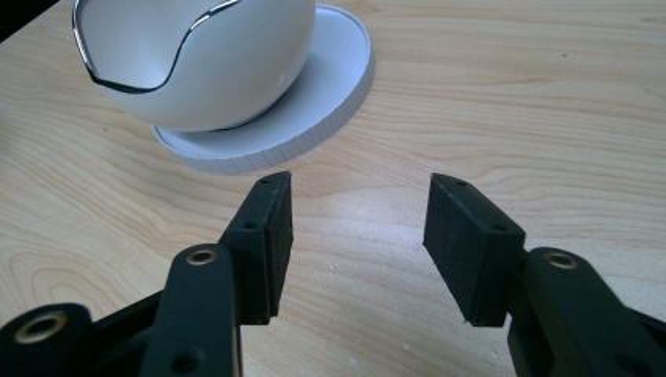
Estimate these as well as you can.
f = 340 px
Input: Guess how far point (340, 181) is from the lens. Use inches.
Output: Roughly 7.5 inches.
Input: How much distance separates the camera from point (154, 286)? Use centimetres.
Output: Roughly 18.3 centimetres.
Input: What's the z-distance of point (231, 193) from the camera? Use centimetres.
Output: Roughly 20.6 centimetres.
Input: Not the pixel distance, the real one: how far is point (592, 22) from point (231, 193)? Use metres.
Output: Roughly 0.249 metres.
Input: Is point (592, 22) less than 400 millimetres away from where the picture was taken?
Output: Yep.
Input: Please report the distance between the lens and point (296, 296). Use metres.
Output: Roughly 0.160 metres.
